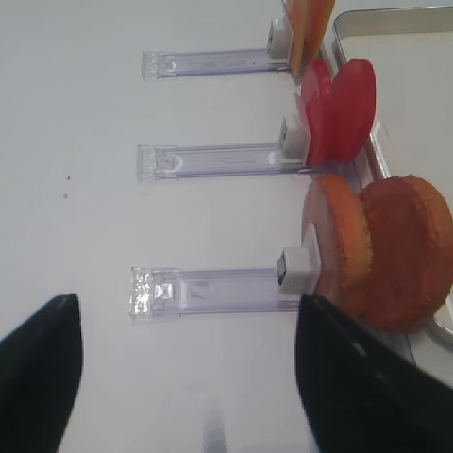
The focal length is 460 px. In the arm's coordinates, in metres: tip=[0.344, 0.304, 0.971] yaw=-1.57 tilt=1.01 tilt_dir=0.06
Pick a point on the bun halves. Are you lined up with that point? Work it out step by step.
Bun halves: at (397, 251)
Spot straight below the gripper: (214, 447)
Error right in the image ≈ 0.116 m
Error up in the image ≈ 0.093 m
Image right, in the arm's axes = (cos(yaw), sin(yaw)) = (cos(-1.57), sin(-1.57)) = (0.001, -1.000)
Image up, in the arm's axes = (-sin(yaw), cos(yaw)) = (1.000, 0.001)
Move = error right × image right + error up × image up = 0.116 × (0.001, -1.000) + 0.093 × (1.000, 0.001) = (0.093, -0.116) m
New position = tip + move = (0.344, 0.304) + (0.093, -0.116) = (0.437, 0.188) m
Distance to move = √(0.093² + (-0.116)²) = 0.149 m
Lined up (within 0.02 m)? 0.149 ≥ 0.02, so no
